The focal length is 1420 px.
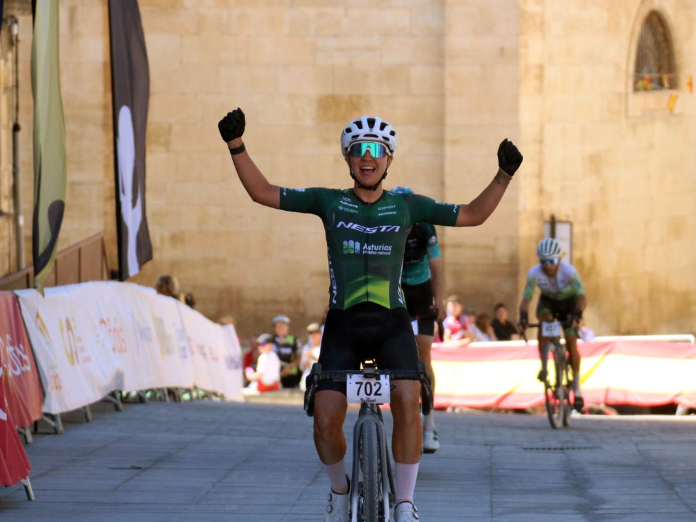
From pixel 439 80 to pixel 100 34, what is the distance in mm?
5829

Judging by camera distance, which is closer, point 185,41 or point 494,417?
point 494,417

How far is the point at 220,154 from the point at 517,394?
8053 millimetres

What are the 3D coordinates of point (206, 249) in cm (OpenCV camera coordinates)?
(-244, -20, 2446)

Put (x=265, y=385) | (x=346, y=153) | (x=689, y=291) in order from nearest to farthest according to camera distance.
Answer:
1. (x=346, y=153)
2. (x=265, y=385)
3. (x=689, y=291)

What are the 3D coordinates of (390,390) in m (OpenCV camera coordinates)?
(0.20, 0.61, 6.67)

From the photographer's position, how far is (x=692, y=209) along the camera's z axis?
94.4 ft

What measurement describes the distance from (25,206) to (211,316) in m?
3.73

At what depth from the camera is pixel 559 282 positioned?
1438 cm

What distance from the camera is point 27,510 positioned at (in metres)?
8.40

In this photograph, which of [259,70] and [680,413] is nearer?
[680,413]

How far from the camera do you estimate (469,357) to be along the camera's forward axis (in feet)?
62.7

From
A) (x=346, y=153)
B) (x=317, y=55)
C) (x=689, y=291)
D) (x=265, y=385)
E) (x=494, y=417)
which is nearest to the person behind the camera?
(x=346, y=153)

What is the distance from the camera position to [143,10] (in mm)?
24182

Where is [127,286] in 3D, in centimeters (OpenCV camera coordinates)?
(-240, 28, 1544)

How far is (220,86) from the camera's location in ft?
79.7

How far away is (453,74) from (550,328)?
1020 centimetres

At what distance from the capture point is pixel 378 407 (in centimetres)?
678

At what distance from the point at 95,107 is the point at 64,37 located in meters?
1.32

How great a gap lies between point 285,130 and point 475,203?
1746 centimetres

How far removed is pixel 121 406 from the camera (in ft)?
48.4

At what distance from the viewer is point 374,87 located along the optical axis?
24013mm
